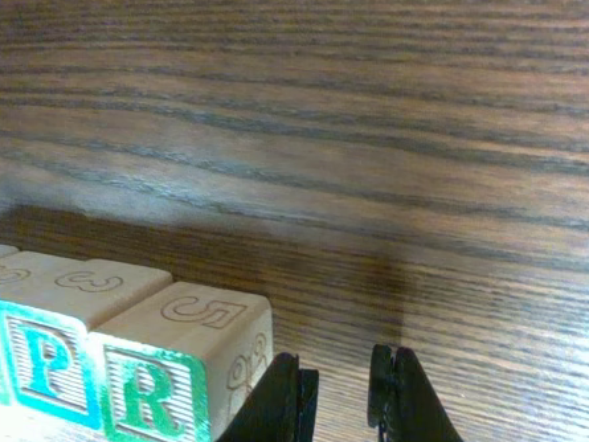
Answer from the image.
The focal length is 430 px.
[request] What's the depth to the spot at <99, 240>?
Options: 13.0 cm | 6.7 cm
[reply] 13.0 cm
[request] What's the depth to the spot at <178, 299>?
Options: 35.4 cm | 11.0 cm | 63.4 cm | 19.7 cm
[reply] 11.0 cm
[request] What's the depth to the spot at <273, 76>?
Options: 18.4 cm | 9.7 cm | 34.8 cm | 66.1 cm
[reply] 9.7 cm
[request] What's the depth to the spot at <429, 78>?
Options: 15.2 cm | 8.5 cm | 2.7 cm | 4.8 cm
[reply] 8.5 cm
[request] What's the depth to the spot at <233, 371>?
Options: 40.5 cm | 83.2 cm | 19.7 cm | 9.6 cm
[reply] 9.6 cm
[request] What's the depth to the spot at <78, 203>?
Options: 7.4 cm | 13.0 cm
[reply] 13.0 cm
